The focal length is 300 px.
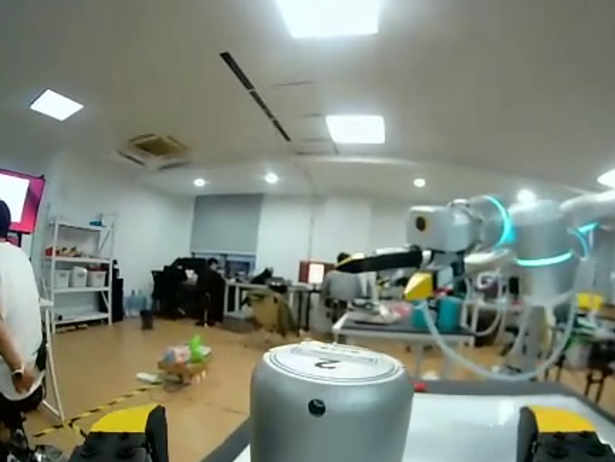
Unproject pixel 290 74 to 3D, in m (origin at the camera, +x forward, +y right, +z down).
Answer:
(2.359, -0.183, -1.359)

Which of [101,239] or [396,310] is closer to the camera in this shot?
[396,310]

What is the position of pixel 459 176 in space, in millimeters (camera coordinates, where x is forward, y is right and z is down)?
(3877, 2125, -842)

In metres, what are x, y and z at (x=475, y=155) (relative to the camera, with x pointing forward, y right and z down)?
(3.251, 2.021, -1.016)

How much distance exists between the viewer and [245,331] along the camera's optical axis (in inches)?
171.20

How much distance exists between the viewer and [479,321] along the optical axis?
13.129 ft

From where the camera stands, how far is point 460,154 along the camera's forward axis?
130.20 inches

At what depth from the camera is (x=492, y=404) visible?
41.7cm

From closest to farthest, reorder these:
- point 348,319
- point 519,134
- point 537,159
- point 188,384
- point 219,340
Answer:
1. point 348,319
2. point 188,384
3. point 519,134
4. point 537,159
5. point 219,340

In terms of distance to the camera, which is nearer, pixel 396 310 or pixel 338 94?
pixel 396 310

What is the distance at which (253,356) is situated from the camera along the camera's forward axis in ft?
10.425

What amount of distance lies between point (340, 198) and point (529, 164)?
3.030 meters

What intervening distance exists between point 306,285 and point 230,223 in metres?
1.893

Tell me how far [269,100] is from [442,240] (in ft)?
9.138

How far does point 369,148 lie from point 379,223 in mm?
1510

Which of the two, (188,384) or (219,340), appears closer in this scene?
(188,384)

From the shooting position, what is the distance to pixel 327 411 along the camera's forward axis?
0.061 m

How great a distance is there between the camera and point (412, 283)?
1.101 ft

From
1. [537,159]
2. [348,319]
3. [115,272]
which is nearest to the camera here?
[348,319]

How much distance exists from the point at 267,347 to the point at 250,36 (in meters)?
3.392

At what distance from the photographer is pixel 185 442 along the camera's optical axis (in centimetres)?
128.7

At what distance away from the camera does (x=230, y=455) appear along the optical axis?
27.3cm

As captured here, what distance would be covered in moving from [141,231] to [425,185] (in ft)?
15.859
